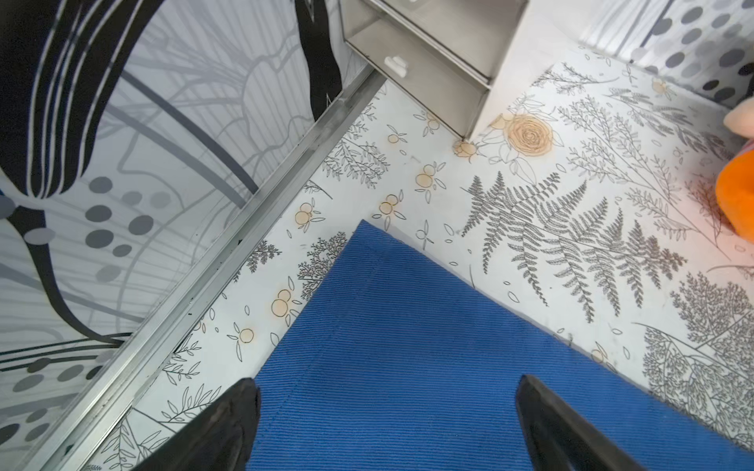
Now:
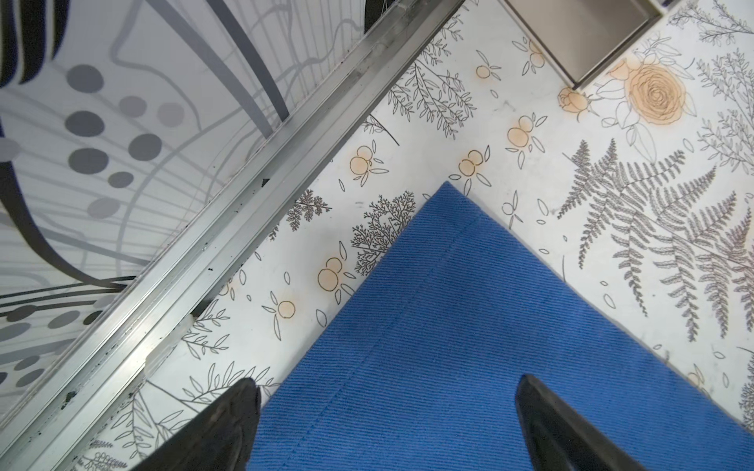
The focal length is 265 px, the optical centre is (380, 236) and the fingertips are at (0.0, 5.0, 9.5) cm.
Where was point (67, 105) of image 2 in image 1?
[87, 203]
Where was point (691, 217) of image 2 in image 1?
[572, 221]
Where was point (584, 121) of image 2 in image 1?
[475, 162]
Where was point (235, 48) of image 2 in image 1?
[206, 149]
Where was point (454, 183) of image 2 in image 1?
[374, 220]
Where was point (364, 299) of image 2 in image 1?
[307, 318]
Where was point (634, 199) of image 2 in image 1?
[523, 214]
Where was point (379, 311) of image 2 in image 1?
[319, 326]
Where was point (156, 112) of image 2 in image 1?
[149, 199]
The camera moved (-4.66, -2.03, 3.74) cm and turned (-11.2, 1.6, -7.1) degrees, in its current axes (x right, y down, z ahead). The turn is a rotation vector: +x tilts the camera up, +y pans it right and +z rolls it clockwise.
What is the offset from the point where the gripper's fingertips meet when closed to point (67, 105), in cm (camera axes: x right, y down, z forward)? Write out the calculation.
In image 1: (87, 203)
Lens distortion: small
With the camera's turn undone = (87, 203) rotated by (11.2, -1.6, 7.1) degrees = (62, 106)
Disparity in x = 62 - 67 = -5 px, too small to triangulate
Depth by eye ≈ 9.3 cm
Right of the camera ≈ -11.0 cm
Down from the camera ≈ -4.4 cm
From the fingertips = (right, down, depth) - fingertips = (-11.0, -4.4, 9.3) - (0.0, 5.0, 9.5) = (-11.0, -9.4, -0.2) cm
Between the fingers? no
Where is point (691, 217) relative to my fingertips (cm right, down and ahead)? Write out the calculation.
In image 1: (572, 221)
Lens distortion: small
With the camera's turn undone = (572, 221) rotated by (11.2, -1.6, 7.1) degrees = (568, 193)
Disparity in x = 568 - 691 = -123 px
Pixels from centre = 568 - 380 = 188 px
Depth = (focal length × move right - pixels from centre × move ahead) / disparity = (265 × (-4.66) - 188 × 3.74) / (-123) = (-1234.9 - 703.12) / (-123) = -1938.02 / (-123) = 15.8 cm
Right of the camera = (x - centre x) × depth / focal length = (691 - 380) × 15.8 / 265 = 18.5 cm
Down from the camera = (y - centre y) × depth / focal length = (217 - 236) × 15.8 / 265 = -1.1 cm
From the fingertips = (right, down, depth) - fingertips = (18.5, -1.1, 15.8) - (0.0, 5.0, 9.5) = (18.5, -6.1, 6.3) cm
Between the fingers? no
